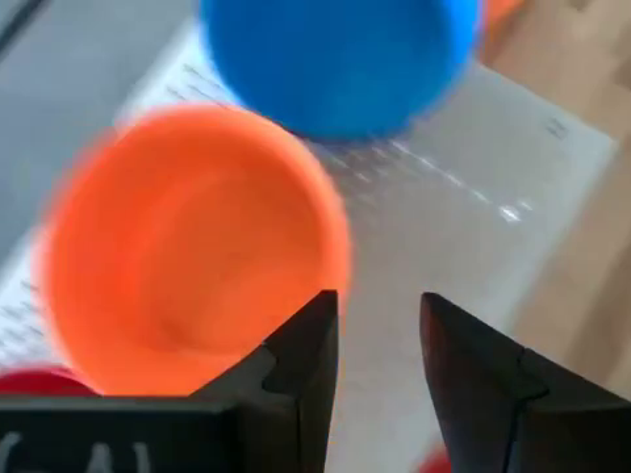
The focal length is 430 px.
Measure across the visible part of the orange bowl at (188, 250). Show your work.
Physical span ~ 12.3 cm
Edges: (50, 333), (312, 156)
Span in the image = sqrt((312 - 50)**2 + (333 - 156)**2) = 316 px
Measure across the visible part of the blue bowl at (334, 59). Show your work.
Physical span ~ 10.3 cm
Edges: (216, 71), (460, 71)
Span in the image = 460 - 216 = 244 px
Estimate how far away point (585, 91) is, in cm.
37.5
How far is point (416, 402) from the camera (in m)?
0.20
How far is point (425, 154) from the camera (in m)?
0.22
